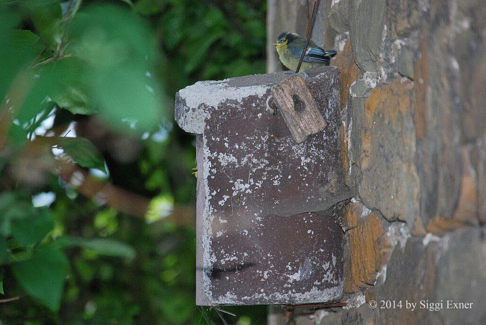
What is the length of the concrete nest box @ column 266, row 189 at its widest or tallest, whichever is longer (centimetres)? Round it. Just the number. 29
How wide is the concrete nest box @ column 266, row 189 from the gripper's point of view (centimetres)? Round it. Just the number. 19
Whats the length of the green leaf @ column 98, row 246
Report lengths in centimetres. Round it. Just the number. 9
